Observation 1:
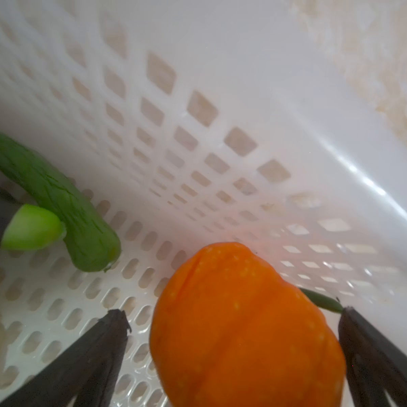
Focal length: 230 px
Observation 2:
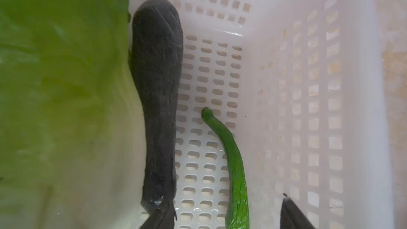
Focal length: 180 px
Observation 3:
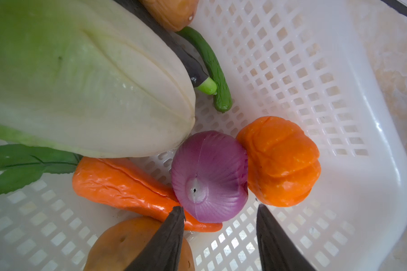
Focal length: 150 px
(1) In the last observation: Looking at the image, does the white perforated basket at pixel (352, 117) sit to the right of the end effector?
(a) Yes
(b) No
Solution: a
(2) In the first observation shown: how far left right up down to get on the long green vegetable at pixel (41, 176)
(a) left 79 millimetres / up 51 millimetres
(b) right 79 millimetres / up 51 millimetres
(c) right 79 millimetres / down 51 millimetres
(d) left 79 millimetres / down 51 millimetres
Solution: a
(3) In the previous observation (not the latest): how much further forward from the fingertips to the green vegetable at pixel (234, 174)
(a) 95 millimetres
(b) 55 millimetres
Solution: b
